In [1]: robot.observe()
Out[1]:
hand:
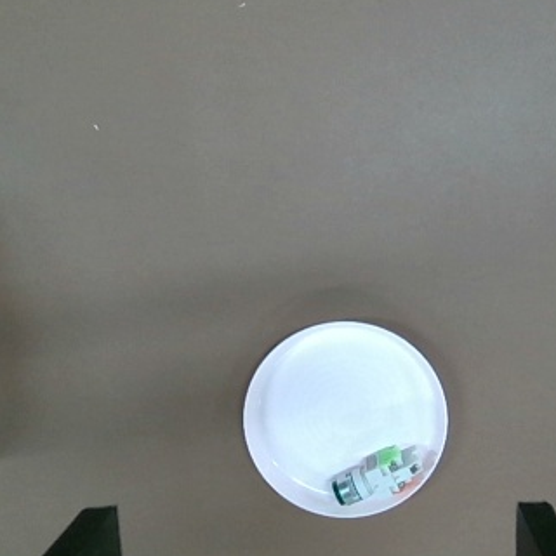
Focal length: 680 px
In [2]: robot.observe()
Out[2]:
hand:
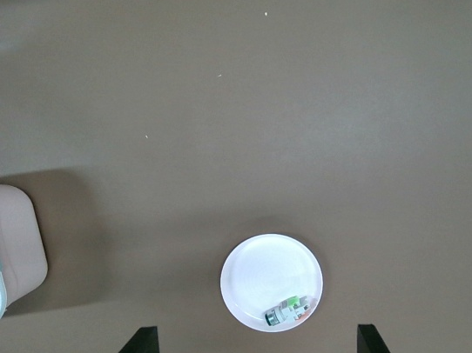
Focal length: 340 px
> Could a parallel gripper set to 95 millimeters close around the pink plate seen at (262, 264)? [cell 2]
Nope.
